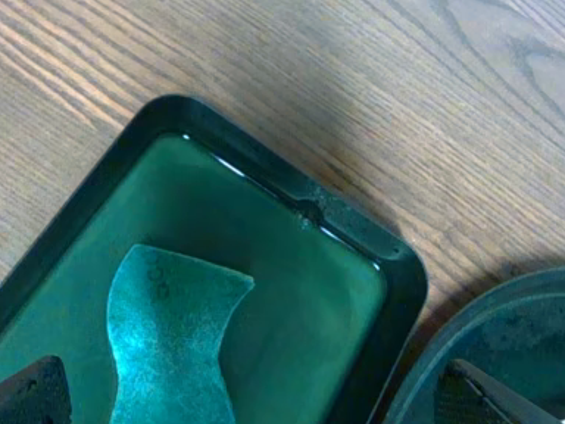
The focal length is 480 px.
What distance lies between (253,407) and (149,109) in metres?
0.17

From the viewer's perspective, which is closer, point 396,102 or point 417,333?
point 417,333

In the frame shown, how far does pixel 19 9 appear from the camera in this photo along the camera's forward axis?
281 mm

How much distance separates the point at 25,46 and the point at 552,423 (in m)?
0.31

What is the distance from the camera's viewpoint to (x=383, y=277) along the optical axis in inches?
11.90

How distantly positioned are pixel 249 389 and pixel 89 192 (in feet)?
0.46

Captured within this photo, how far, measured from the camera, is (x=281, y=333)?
27.9 centimetres

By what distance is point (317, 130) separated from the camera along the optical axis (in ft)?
1.06

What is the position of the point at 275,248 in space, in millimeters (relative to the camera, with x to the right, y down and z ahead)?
(-5, 22, 290)

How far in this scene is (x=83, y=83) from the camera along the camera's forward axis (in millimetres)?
282

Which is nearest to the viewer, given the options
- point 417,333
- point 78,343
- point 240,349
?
point 78,343

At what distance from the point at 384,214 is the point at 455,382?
23.6 cm

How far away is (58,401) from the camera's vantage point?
3.56 inches

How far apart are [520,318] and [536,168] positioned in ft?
0.39

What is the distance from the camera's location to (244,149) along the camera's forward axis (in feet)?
0.91

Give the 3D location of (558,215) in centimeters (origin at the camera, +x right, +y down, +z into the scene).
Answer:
(20.5, 0.3, 36.7)

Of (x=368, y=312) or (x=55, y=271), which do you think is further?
(x=368, y=312)

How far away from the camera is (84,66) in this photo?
28.5cm

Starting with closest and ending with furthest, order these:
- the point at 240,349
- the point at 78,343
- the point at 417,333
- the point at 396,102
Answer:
the point at 78,343, the point at 240,349, the point at 417,333, the point at 396,102

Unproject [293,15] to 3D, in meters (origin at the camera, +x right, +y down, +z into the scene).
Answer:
(0.007, -0.140, 0.342)

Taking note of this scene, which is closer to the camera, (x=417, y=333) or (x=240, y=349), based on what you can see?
(x=240, y=349)

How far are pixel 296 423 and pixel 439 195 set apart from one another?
180 mm

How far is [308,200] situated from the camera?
0.947 feet
